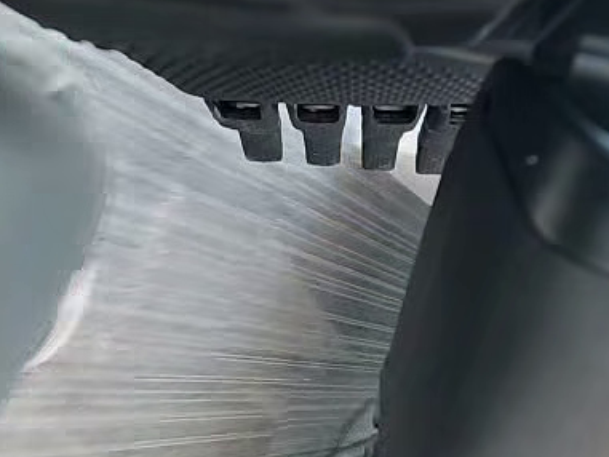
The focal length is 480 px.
From the lens, the spot at (283, 208) is about 89.3 centimetres away.
Measured in 3D, the distance from the spot at (432, 109) to the spot at (286, 75) is 4.2 centimetres.
Looking at the spot at (438, 111) and the spot at (272, 125), what sits nearer the lens is the spot at (438, 111).
With the spot at (286, 75) set to zero depth, the spot at (203, 312) sits at 75.1 centimetres.
